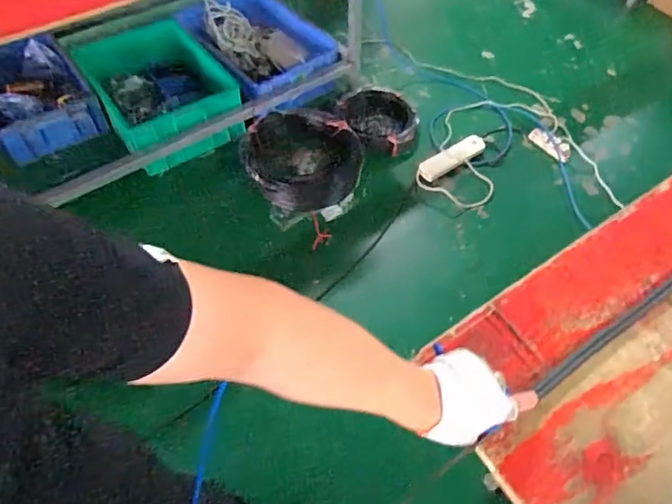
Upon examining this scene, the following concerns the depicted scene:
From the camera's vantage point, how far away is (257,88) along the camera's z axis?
192.1 cm

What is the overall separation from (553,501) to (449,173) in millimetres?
1404

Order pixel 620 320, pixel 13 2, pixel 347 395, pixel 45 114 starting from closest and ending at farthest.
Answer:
pixel 347 395 < pixel 620 320 < pixel 13 2 < pixel 45 114

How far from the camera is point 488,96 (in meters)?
2.07

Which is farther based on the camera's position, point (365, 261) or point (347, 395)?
point (365, 261)

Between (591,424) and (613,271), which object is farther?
(613,271)

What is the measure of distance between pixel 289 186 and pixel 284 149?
157 millimetres

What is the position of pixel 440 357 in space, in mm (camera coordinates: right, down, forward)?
(126, 126, 615)

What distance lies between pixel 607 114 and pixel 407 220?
1111mm

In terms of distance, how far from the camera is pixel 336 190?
5.809ft

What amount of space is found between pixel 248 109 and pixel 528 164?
1051 mm

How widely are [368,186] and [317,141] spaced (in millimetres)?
250

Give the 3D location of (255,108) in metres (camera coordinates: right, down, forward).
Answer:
(-0.284, -0.515, 1.849)

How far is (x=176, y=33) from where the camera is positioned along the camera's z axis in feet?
6.89

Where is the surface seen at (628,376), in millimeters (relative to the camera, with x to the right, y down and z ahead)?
(402, 171, 682)

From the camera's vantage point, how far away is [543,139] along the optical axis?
1928 millimetres

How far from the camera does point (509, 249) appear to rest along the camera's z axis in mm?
1644

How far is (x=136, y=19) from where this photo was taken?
2.18 m

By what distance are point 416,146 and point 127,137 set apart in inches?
39.78

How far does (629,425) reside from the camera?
0.65 metres

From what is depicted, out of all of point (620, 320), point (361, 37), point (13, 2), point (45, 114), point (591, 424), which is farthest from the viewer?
point (361, 37)

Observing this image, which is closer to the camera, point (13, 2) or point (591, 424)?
point (591, 424)

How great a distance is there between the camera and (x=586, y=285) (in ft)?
2.50
